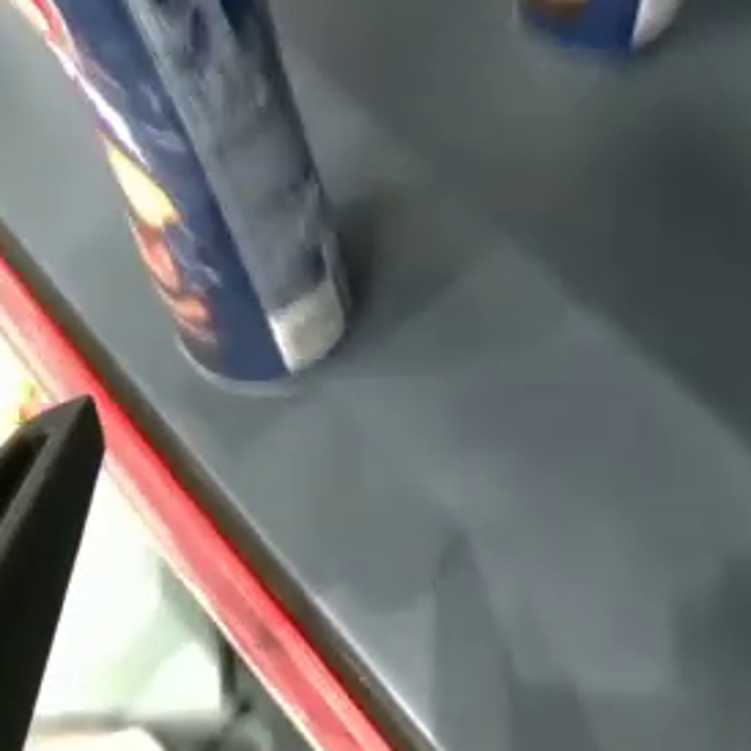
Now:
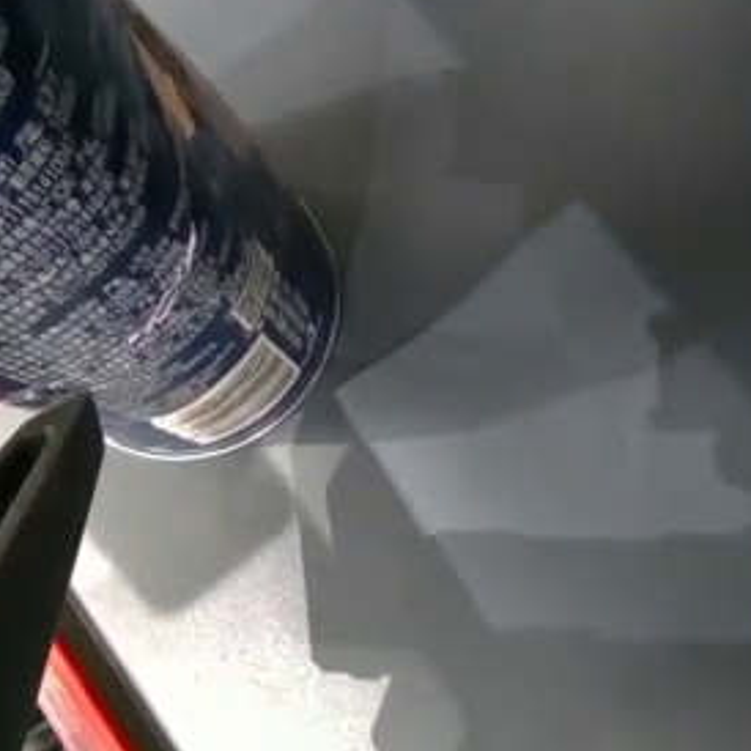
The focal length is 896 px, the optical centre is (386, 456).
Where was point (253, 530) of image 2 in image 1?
[291, 401]
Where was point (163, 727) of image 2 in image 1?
[238, 522]
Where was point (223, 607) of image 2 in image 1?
[274, 448]
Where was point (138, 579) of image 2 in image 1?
[218, 437]
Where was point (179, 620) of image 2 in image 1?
[246, 459]
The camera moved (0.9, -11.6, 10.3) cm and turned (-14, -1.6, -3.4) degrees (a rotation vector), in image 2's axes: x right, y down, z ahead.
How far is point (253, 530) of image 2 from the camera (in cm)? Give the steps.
Same point in image 1: (291, 401)
Lens distortion: small
With the camera's turn undone = (291, 401) rotated by (14, 1.6, 3.4) degrees = (323, 169)
Disparity in y = 169 - 530 = -361 px
Pixels from centre = 169 - 456 = -287 px
Depth = (focal length · move down - pixels from centre · move ahead) / disparity = (896 · (-11.6) - (-287) · 10.3) / (-361) = (-10393.6 - (-2956.1)) / (-361) = -7437.5 / (-361) = 20.6 cm
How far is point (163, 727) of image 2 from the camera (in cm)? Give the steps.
Same point in image 1: (238, 522)
Lens distortion: small
With the camera's turn undone = (238, 522) rotated by (14, 1.6, 3.4) degrees = (265, 293)
Disparity in y = 293 - 727 = -434 px
Pixels from centre = 293 - 456 = -163 px
Depth = (focal length · move down - pixels from centre · move ahead) / disparity = (896 · (-11.6) - (-163) · 10.3) / (-434) = (-10393.6 - (-1678.9)) / (-434) = -8714.7 / (-434) = 20.1 cm
